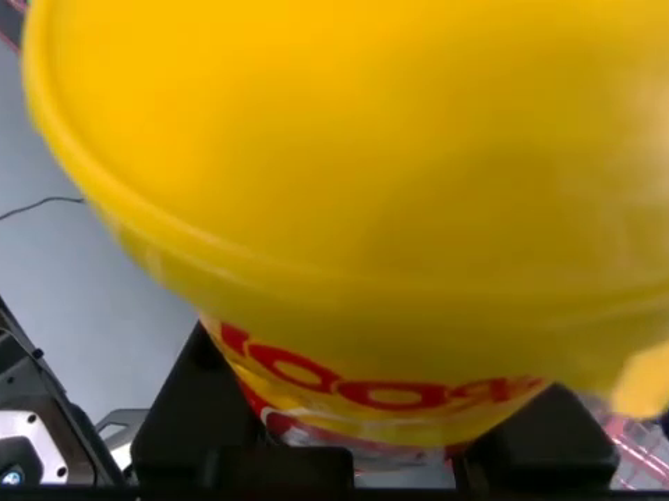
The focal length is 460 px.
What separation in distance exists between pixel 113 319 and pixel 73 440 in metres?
0.998

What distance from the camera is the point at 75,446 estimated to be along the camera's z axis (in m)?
0.374

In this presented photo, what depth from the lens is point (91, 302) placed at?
4.315 feet

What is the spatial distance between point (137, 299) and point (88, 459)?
1.006 m

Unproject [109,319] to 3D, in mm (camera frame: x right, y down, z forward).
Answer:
(-648, 200, 1285)

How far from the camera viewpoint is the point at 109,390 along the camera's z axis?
1.194m

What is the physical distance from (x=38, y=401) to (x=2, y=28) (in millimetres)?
2104

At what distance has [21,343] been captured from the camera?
0.418 m

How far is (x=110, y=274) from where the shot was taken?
4.435 feet

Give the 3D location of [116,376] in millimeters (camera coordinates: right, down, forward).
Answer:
(-591, 342, 1210)

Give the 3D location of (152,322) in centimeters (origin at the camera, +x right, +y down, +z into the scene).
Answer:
(-51.5, 20.4, 127.1)

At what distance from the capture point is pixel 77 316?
130.0 cm

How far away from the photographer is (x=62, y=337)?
127.4cm

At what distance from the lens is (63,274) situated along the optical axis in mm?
1371

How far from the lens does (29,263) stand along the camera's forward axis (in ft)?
4.587
